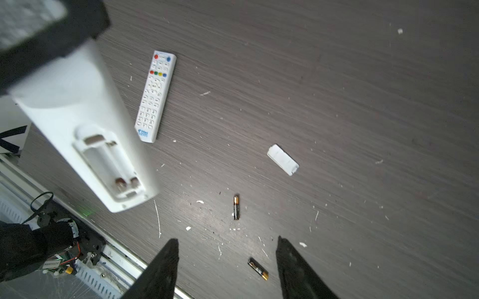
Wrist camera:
A person faces the camera. To push the battery at [253, 264] toward the white plastic remote control, which way should they slide it, their right or left?
Answer: Right
Seen from the camera, does reaching the white plastic remote control from its left put the hand between the battery at [253, 264] and the white plastic remote control?
Answer: No
Which is safer from a crop that removes the bottom part of the photo, the battery at [253, 264] or the white plastic remote control?
Answer: The white plastic remote control
If a level laser beam moves upward across the image from its bottom, which of the battery at [253, 264] or the white plastic remote control does it cross first?
Answer: The battery
